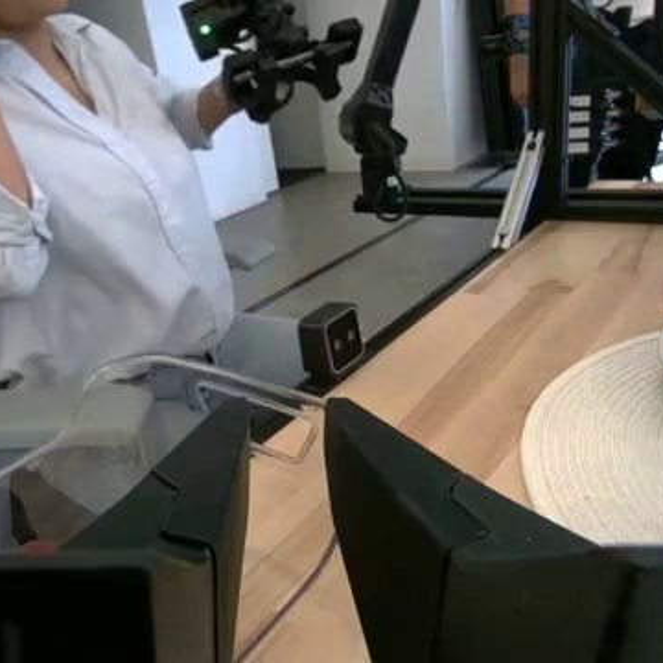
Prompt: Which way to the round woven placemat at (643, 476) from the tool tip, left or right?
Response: right

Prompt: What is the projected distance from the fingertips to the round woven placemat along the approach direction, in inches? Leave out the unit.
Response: 7.2

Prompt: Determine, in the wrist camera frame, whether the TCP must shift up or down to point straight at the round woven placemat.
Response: down

